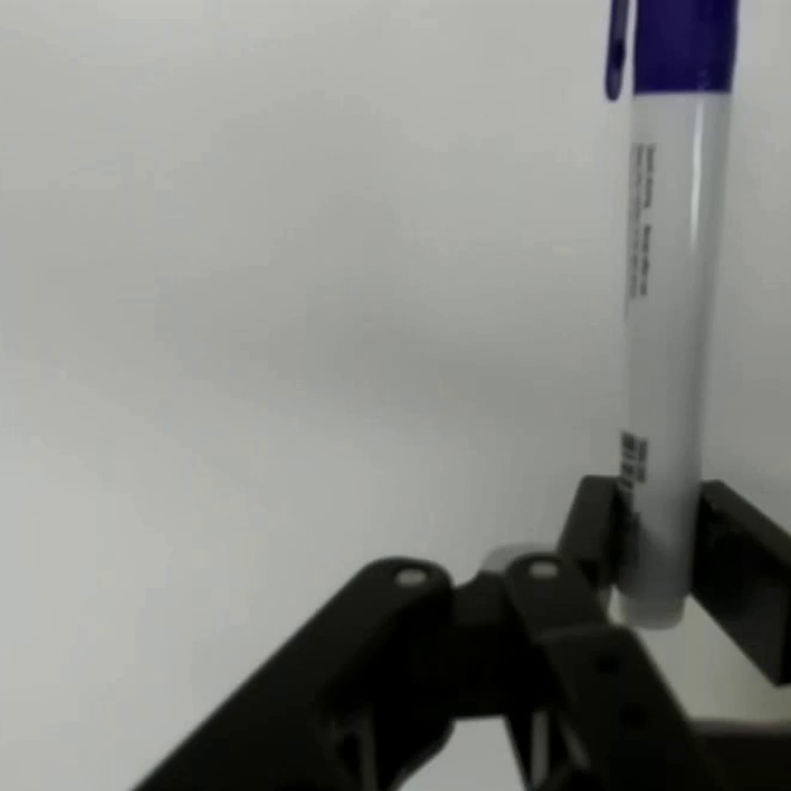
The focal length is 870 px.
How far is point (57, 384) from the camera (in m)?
0.300
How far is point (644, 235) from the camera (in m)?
0.143
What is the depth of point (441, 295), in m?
0.264
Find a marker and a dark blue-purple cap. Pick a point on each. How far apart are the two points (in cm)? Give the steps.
Marker: at (667, 167), depth ≈ 13.8 cm
Dark blue-purple cap: at (671, 72), depth ≈ 13.3 cm
Difference in the image plane ≈ 1.3 cm
Depth difference = 13.8 - 13.3 = 0.5 cm
Distance = √(difference in the image plane² + depth difference²) = √(1.3² + 0.5²) = 1.4 cm
